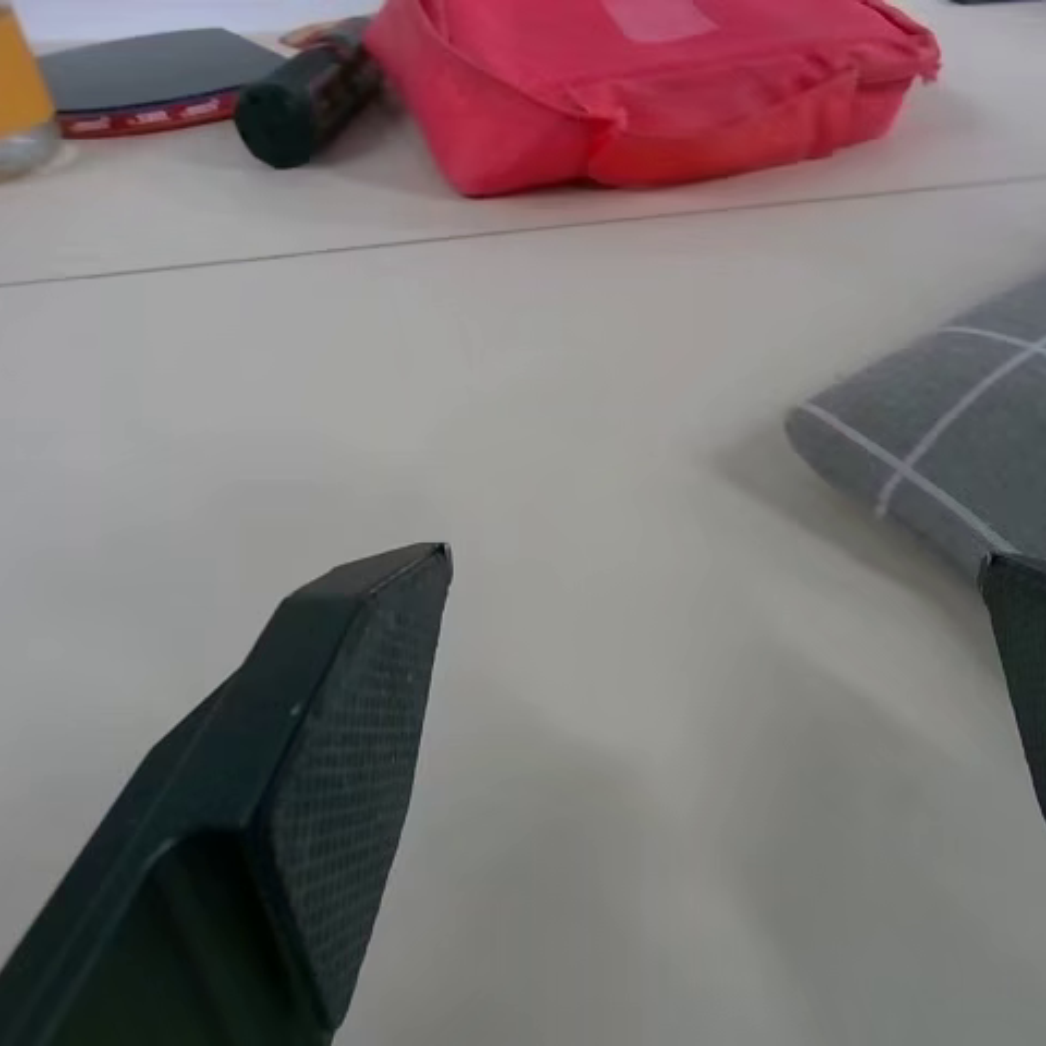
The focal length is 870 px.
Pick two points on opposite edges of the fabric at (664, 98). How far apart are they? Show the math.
Physical span ≈ 19.9 cm
Endpoints: (404, 98), (903, 98)
Span in pixels = 903 − 404 = 499 px
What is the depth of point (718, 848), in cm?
12.6
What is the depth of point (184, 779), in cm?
5.8
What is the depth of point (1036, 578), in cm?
9.0
